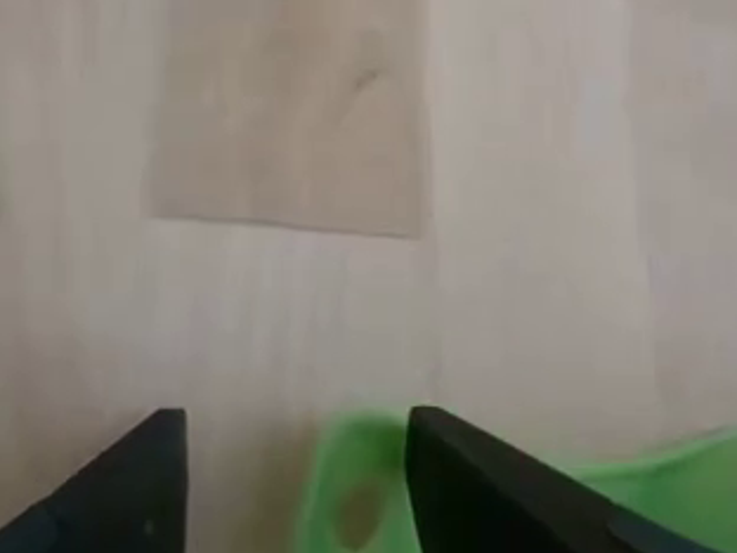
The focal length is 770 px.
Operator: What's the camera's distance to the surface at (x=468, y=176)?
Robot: Estimated at 13.7 cm.
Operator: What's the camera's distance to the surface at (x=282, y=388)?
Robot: Estimated at 11.2 cm.
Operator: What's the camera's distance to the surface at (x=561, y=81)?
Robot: Estimated at 15.1 cm.
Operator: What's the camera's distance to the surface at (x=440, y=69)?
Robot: Estimated at 13.9 cm.
